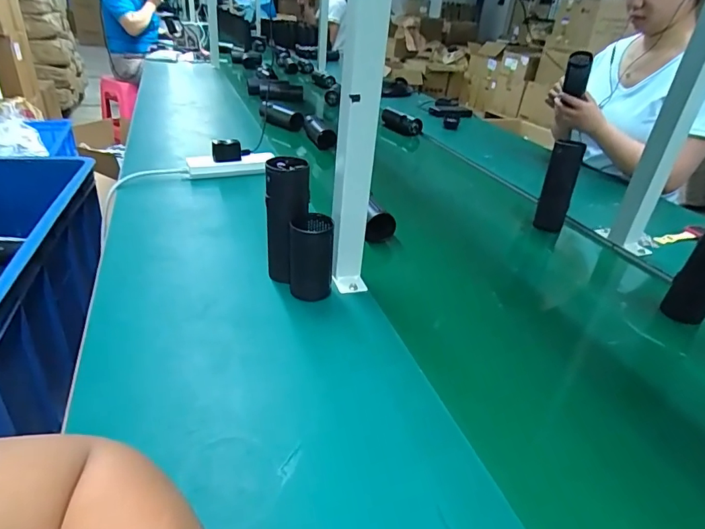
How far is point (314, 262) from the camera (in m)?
0.554
